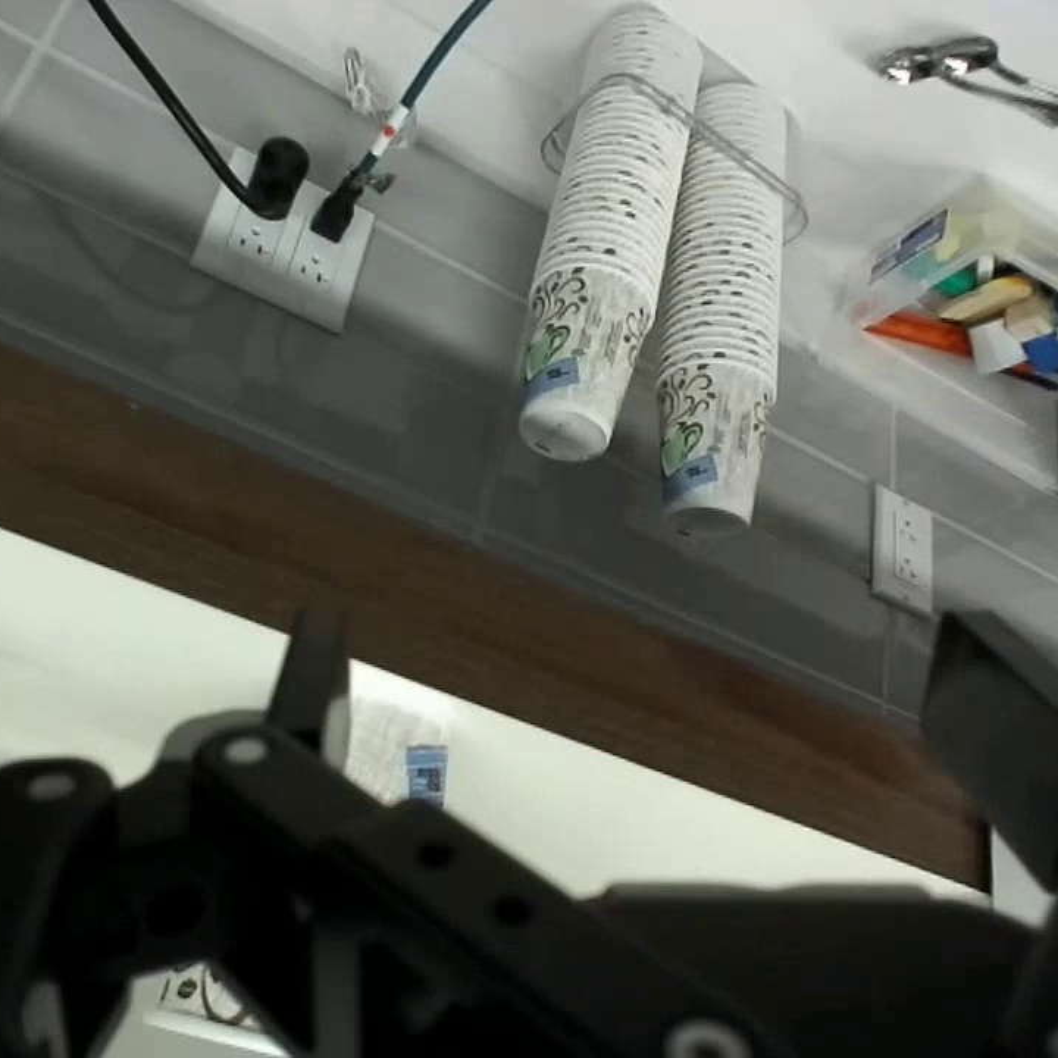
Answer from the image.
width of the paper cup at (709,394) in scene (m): 0.07
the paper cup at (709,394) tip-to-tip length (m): 0.12
